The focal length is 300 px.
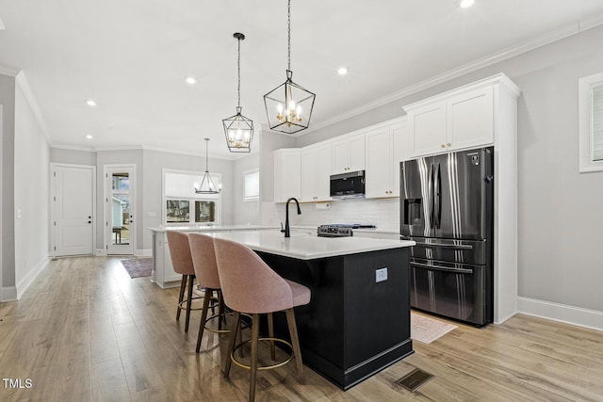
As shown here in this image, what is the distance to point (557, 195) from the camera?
304 cm

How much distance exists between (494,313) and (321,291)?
202cm

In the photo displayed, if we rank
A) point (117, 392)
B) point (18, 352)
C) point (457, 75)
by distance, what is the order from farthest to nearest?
point (457, 75) > point (18, 352) > point (117, 392)

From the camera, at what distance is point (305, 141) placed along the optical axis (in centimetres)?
650

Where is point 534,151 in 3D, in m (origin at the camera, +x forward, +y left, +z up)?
(3.19, -2.45, 0.53)

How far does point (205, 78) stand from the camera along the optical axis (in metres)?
4.09

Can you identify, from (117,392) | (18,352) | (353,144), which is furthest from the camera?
(353,144)

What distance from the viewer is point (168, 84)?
4250 mm

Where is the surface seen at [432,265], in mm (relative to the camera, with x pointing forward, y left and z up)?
(3217, -1393, -689)

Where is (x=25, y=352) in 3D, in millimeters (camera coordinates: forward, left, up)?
(2377, 2158, -1188)

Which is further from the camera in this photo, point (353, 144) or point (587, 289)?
point (353, 144)

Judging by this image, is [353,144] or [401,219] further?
[353,144]

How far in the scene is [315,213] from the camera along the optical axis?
6078 mm

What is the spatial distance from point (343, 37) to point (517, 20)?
162 cm

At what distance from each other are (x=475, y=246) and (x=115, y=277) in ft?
18.0

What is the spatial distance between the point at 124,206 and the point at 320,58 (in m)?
7.04

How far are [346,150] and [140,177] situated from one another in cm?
584

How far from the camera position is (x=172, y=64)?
3689 mm

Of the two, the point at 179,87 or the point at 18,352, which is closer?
the point at 18,352

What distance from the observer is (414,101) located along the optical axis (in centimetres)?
436

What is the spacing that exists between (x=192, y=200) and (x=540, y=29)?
27.4 feet

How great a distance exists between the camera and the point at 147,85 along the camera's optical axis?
4.28m

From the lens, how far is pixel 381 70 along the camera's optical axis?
12.7 ft
